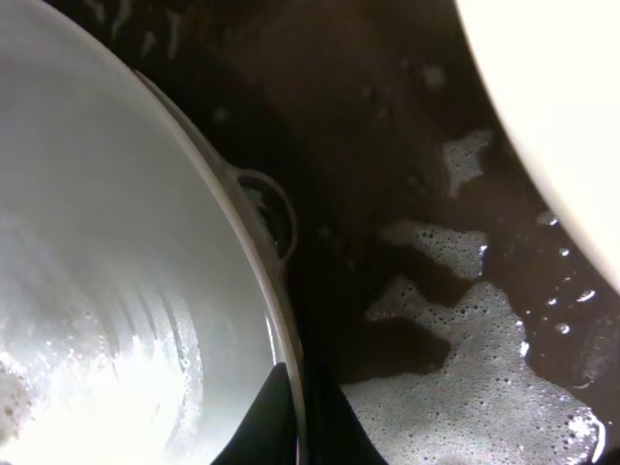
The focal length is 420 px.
Relative to the camera, pixel (581, 301) sits at a depth of 0.075 m.
Pixel (237, 385) is at a depth of 0.104 m.
The camera's distance to pixel (363, 339) comes out to 0.092 m.
The camera sees pixel (481, 380) at a depth of 0.085 m.
